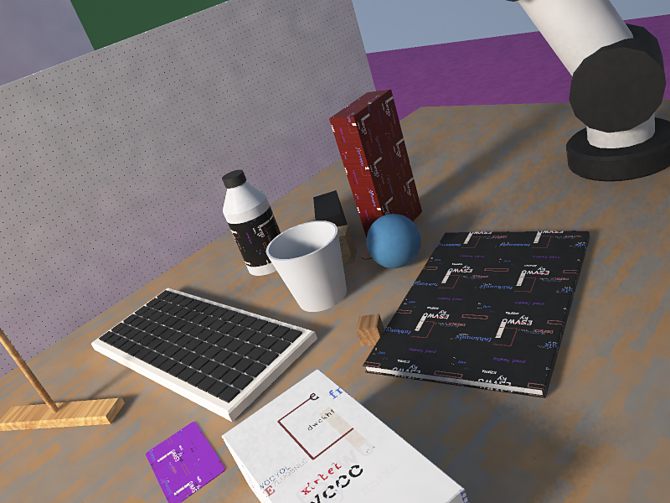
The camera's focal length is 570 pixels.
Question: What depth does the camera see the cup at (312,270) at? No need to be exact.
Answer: about 64 centimetres

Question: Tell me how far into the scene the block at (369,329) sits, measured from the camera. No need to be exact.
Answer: about 58 centimetres

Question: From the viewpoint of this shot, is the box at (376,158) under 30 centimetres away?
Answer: no

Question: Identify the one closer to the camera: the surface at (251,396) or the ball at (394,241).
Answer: the surface at (251,396)

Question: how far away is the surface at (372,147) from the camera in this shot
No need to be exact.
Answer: about 71 centimetres

